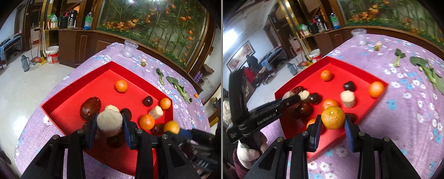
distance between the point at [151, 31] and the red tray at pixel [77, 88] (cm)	138
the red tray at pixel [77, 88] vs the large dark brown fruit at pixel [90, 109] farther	red tray
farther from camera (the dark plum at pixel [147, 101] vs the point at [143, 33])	point at [143, 33]
